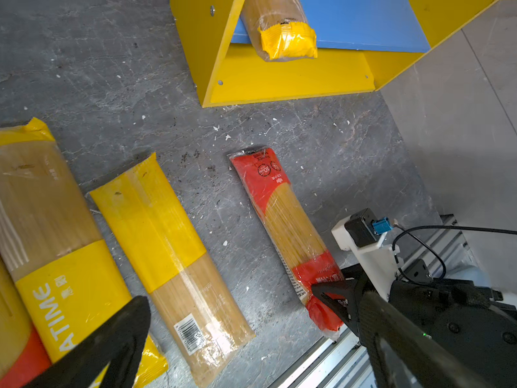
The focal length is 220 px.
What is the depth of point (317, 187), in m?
0.436
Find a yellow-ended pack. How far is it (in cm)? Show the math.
Pixel: (138, 204)
Opposite edges: (122, 174), (228, 363)
Span in pixels = √((228 - 122)² + (363 - 174)²) = 217 px
True span ≈ 25.9 cm
Depth = focal length · true span / span in pixels = 220 · 25.9 / 217 = 26.3 cm
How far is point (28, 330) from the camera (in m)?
0.214
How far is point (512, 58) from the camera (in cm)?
45.0
